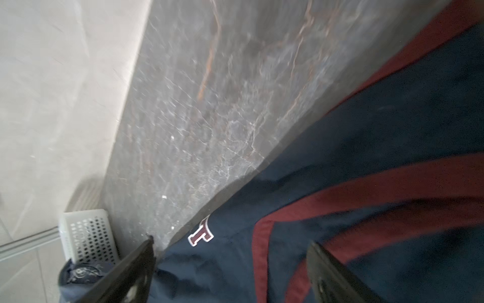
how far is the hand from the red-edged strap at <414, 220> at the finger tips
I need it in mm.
105
